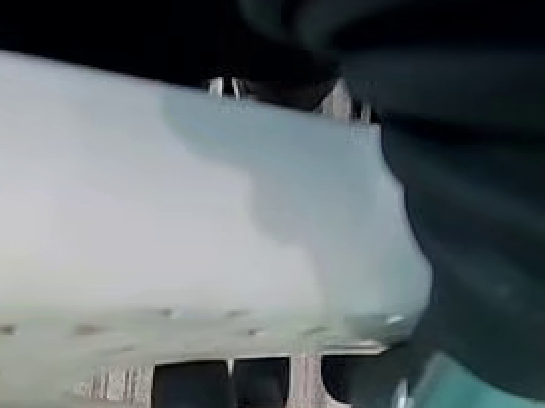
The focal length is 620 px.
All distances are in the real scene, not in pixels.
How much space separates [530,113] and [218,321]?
39mm

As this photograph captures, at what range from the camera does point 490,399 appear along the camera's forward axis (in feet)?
0.267

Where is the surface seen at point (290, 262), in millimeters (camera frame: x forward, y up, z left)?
(70, -7, -2)

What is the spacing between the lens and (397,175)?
0.224 feet

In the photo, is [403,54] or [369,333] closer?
[403,54]

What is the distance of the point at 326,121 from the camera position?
0.242 ft

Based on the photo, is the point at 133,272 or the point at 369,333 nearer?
the point at 133,272

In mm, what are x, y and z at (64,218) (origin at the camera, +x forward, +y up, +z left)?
(57, -1, 19)

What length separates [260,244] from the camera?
68mm

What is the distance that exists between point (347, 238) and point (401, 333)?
2.2 centimetres

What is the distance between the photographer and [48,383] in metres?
0.087

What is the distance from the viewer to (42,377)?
83mm

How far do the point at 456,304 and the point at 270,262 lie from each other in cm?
2.2

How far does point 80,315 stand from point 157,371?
34 mm

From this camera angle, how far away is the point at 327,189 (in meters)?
0.071

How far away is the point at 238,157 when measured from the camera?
0.218 feet

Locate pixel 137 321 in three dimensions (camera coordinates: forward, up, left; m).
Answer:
(0.068, -0.013, 0.015)

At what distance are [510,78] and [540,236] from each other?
15mm

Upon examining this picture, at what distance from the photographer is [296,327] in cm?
8.1

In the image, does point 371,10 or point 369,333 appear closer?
point 371,10
